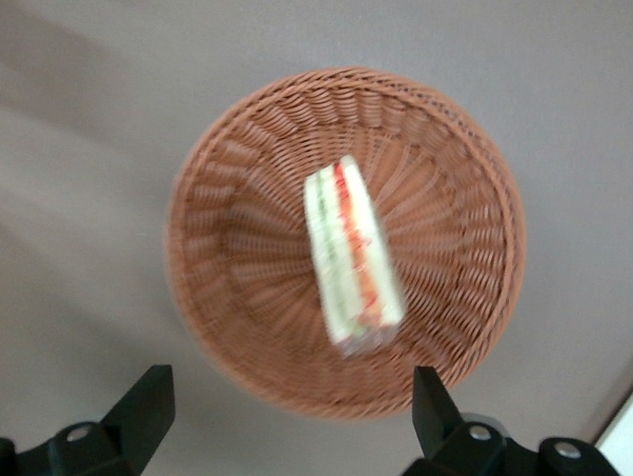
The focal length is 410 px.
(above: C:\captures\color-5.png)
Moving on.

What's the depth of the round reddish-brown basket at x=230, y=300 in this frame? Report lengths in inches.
~15.2 inches.
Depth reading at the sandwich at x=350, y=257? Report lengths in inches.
~11.1 inches.
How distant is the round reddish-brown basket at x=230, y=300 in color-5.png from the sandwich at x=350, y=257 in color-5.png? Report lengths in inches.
~6.1 inches.
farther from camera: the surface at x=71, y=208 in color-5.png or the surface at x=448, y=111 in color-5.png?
The surface at x=71, y=208 in color-5.png.
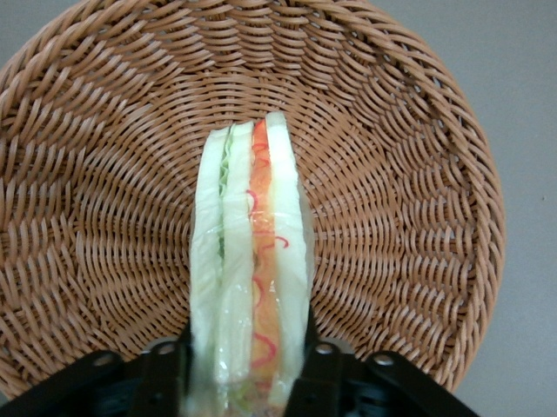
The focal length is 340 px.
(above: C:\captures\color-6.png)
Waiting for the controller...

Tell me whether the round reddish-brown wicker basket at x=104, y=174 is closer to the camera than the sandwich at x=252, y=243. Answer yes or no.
No.
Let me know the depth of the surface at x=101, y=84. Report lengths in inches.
~7.5 inches.
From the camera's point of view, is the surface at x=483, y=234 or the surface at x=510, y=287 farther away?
The surface at x=510, y=287.
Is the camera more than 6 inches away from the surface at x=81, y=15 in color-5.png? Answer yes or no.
Yes.
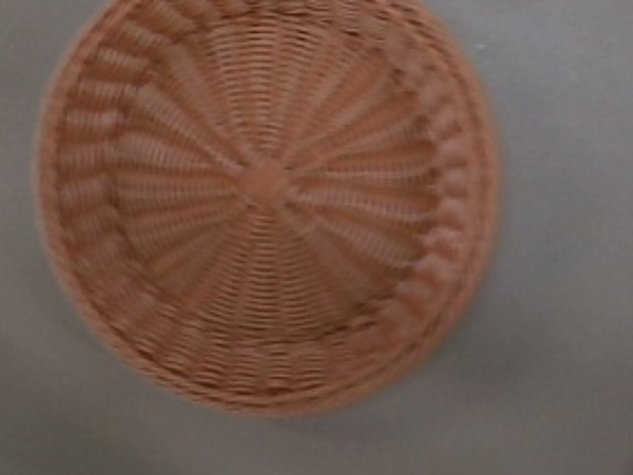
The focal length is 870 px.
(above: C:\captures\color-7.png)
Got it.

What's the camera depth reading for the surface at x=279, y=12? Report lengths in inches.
~22.0 inches.
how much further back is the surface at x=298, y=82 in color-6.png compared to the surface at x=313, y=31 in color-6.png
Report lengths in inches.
~1.2 inches.
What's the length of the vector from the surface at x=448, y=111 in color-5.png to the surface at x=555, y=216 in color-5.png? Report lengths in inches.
~6.1 inches.
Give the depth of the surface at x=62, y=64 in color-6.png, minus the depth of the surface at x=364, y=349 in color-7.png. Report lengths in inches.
-15.4 inches.
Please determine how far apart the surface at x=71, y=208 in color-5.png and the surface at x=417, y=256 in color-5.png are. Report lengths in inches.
~13.2 inches.
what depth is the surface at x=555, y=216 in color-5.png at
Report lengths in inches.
~14.3 inches.
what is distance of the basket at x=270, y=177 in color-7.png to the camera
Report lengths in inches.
~22.7 inches.
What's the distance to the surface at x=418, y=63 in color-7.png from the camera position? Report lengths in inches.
~21.0 inches.
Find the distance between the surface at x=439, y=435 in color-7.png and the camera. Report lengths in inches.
~23.7 inches.
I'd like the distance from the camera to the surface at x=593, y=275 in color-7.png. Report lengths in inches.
~22.5 inches.
